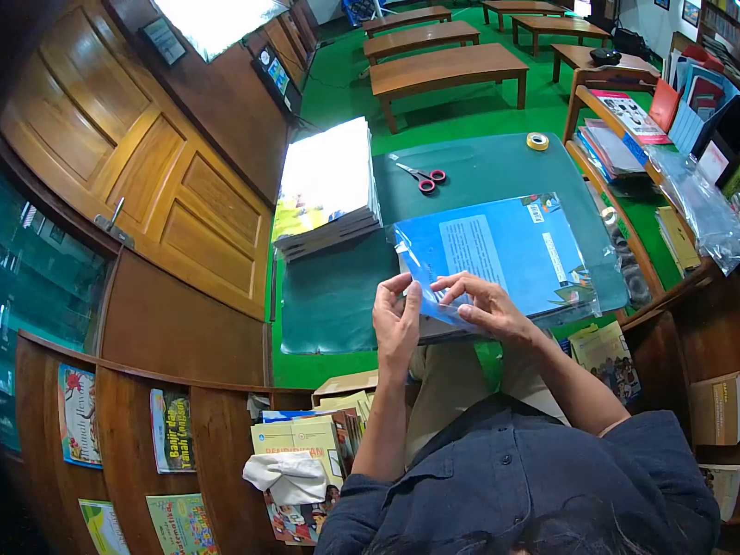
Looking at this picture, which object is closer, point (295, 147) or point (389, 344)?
point (389, 344)

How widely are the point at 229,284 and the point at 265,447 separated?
84.8cm

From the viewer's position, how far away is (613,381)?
2.063 feet

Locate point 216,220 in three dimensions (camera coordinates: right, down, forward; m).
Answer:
(-0.726, -0.263, 1.175)

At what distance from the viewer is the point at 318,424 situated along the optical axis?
0.528 m

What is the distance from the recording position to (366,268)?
1.614ft

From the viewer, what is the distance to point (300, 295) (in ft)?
1.688

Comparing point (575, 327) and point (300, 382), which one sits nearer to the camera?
point (575, 327)

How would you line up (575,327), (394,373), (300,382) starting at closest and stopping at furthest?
(394,373)
(575,327)
(300,382)

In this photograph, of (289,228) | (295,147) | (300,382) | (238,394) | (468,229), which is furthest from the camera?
(300,382)

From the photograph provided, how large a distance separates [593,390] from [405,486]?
26.5 centimetres

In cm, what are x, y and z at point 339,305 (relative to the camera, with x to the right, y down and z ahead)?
(-5.3, 4.7, 48.3)

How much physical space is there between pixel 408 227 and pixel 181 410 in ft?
2.433

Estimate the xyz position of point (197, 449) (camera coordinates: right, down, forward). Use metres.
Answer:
(-0.472, 0.443, 0.544)

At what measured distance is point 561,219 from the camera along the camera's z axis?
0.390 metres

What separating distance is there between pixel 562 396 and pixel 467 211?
0.332m

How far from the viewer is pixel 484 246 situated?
16.49 inches

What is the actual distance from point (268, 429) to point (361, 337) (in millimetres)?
335

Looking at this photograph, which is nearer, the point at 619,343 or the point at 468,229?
the point at 468,229

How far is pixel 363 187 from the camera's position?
483mm

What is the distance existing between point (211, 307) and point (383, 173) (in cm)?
90.5

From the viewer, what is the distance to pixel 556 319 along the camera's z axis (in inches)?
13.57

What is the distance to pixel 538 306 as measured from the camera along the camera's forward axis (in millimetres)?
351
